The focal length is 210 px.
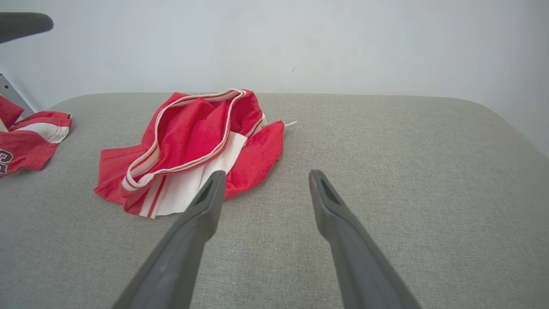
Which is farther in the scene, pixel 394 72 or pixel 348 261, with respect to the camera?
pixel 394 72

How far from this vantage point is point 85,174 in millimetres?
287

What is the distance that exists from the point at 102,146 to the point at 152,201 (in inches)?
7.24

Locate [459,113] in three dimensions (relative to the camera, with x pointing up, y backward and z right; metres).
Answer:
(0.075, -0.380, 0.348)

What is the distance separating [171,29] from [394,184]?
632 millimetres

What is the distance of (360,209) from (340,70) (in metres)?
0.439

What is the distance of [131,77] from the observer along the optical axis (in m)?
0.665

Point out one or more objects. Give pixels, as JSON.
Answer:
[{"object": "red garment", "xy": [30, 137]}]

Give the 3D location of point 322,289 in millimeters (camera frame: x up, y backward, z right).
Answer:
(-123, -187, 45)

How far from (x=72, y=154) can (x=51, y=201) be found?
91 mm

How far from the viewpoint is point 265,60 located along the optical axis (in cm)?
57.0

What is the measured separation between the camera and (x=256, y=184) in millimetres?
239

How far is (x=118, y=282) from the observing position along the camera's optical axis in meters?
0.199

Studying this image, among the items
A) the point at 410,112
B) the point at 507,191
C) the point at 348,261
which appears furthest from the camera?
the point at 410,112

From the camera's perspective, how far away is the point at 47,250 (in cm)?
22.1

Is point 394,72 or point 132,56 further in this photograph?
point 132,56

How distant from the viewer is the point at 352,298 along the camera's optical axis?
60 mm

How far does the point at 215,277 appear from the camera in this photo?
19.7 cm
